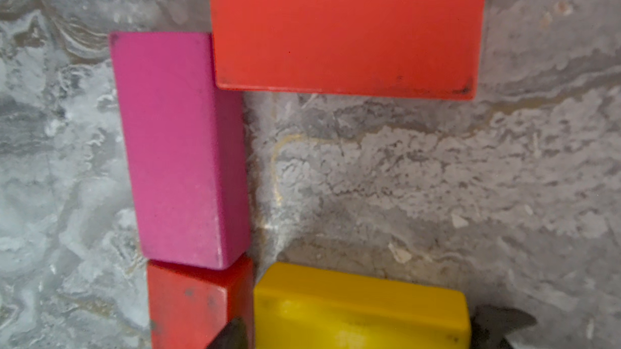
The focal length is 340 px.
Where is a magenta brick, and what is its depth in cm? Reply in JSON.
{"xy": [179, 115], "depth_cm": 8.6}
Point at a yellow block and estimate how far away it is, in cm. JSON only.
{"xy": [357, 339], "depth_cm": 8.8}
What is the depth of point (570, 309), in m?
0.093
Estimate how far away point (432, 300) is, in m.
0.092
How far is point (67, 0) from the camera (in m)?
0.102
